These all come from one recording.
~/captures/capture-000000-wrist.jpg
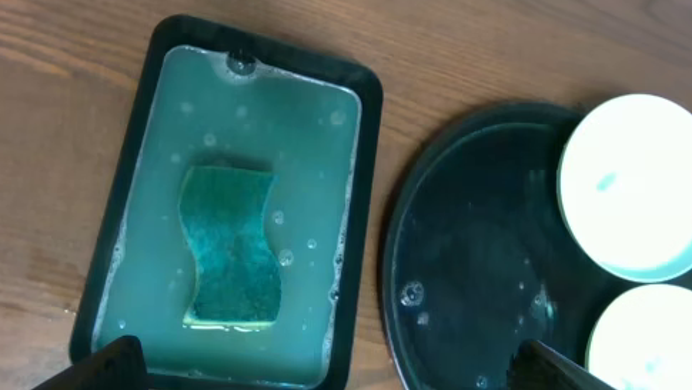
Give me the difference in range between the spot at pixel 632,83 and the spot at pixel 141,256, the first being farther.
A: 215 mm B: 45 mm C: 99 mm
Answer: A
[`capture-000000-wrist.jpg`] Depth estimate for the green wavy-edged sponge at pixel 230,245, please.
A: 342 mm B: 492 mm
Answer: A
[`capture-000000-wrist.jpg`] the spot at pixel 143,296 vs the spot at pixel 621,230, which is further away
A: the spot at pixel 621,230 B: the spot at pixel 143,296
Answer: A
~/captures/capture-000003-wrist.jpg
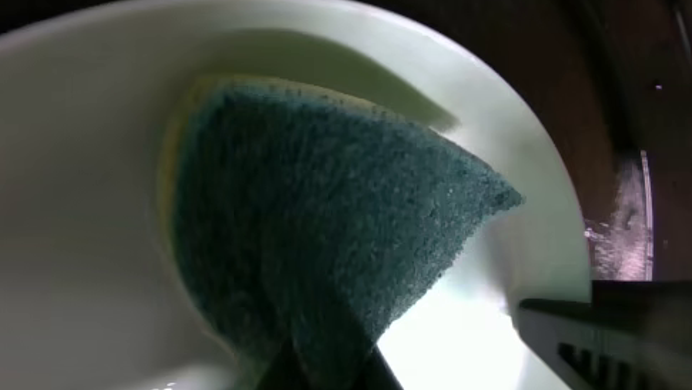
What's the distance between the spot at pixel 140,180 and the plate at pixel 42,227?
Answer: 20 mm
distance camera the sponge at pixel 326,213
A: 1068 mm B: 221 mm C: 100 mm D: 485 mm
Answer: C
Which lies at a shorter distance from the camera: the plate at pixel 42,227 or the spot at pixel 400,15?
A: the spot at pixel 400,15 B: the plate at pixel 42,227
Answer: B
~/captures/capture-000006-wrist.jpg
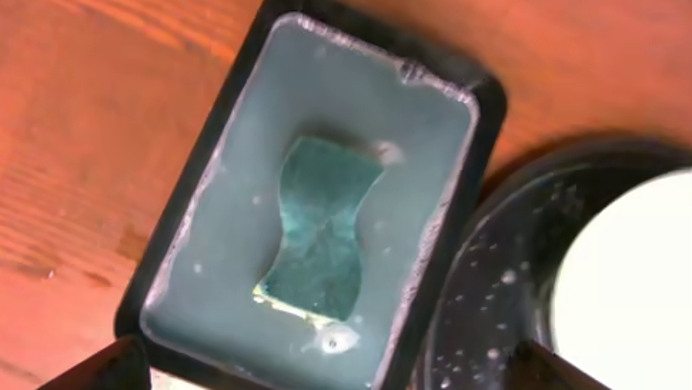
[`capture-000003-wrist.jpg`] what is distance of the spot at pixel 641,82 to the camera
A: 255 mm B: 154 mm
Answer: B
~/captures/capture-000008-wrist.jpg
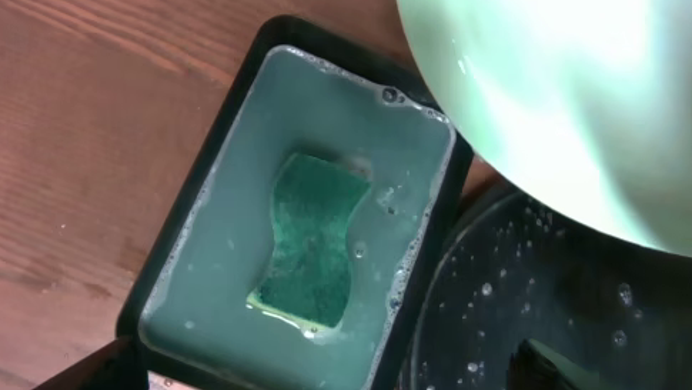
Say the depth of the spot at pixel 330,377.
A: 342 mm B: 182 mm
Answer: A
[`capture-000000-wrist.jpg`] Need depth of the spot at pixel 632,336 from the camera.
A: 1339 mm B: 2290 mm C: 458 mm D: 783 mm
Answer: C
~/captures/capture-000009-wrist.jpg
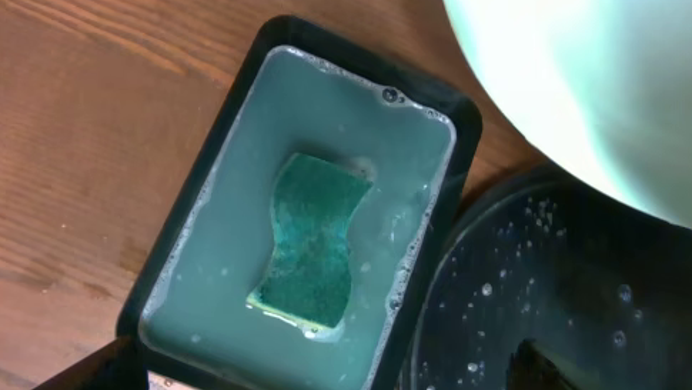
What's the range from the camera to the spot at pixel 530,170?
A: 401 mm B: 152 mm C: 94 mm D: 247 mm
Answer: A
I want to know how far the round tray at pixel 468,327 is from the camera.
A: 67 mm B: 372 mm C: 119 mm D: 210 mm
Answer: B
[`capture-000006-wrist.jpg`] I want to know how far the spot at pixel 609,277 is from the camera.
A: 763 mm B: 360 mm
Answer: B
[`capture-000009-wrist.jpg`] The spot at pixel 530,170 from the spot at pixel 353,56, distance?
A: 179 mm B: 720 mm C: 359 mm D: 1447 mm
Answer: A
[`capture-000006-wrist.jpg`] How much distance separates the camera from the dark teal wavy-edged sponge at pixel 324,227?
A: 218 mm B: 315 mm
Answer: B
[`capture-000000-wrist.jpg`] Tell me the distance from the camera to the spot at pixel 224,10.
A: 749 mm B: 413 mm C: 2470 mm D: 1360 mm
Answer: B
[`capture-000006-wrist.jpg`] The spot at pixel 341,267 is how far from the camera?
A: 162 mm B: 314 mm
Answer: B
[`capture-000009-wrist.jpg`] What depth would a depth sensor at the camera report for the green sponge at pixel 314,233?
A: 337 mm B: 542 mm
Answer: A
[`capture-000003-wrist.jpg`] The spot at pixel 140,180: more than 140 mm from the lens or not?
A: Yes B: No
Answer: B
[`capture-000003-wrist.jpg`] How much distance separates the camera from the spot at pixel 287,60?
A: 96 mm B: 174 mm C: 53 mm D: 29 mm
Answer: A
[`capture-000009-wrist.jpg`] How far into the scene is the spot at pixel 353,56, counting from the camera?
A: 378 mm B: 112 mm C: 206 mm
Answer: A
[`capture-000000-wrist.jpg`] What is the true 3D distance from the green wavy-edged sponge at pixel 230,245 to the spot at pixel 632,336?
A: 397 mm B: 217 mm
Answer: A
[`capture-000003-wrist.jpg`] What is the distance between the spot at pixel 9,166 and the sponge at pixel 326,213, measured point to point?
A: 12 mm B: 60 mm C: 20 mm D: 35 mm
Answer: B
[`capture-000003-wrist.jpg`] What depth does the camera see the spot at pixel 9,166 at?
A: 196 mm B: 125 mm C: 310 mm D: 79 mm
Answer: D
